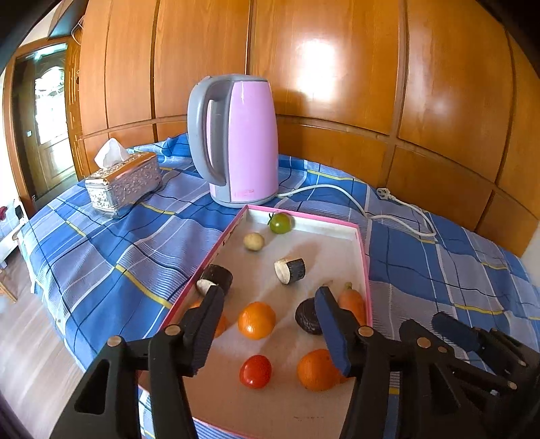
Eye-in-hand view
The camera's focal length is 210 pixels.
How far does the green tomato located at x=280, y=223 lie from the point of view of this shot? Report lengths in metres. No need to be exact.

0.31 m.

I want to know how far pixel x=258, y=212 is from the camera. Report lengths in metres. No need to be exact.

0.34 m.

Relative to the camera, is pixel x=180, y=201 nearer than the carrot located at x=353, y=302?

No.

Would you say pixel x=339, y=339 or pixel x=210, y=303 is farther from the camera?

Pixel x=210, y=303.

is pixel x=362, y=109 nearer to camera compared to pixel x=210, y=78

No.

